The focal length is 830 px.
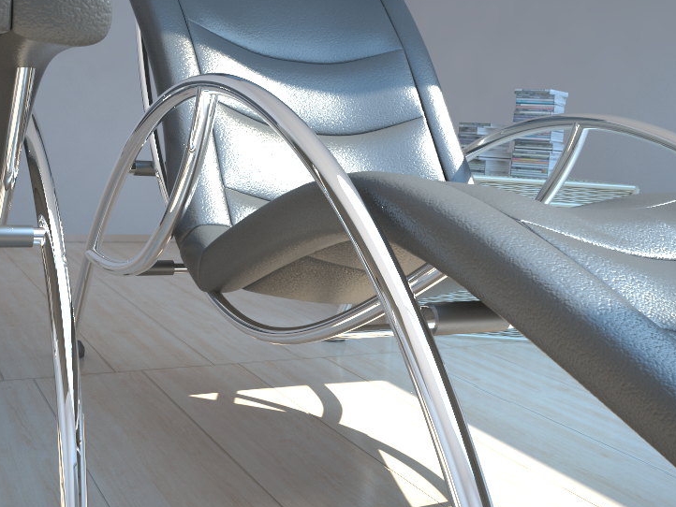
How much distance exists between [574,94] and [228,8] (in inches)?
86.2

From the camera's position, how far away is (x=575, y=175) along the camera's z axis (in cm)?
358

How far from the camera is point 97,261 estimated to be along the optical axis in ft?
5.83

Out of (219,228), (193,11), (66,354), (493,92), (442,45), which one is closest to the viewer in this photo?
(66,354)

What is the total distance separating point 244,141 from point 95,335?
3.27 ft

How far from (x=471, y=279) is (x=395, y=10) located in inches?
55.7

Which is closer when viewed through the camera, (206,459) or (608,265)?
(608,265)

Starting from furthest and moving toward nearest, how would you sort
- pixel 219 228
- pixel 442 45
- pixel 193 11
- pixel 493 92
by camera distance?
pixel 442 45 → pixel 493 92 → pixel 193 11 → pixel 219 228

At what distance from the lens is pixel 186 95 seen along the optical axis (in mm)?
1291

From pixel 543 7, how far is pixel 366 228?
324 cm

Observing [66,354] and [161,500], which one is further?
[161,500]

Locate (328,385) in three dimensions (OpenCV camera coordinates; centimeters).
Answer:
(-2, 32, 200)

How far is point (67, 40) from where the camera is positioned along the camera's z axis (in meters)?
0.60

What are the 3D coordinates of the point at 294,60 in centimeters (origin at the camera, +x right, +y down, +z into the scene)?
(-10, -43, 183)

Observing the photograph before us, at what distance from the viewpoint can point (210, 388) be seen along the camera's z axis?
1.92 metres

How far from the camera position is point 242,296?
120 inches

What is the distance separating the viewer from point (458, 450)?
695 mm

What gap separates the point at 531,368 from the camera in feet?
7.56

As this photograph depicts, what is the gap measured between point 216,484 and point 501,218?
822 mm

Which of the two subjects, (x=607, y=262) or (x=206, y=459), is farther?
(x=206, y=459)

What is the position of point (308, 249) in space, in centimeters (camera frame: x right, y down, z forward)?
(-4, -1, 110)

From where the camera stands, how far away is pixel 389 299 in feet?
2.54

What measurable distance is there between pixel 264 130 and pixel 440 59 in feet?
9.70
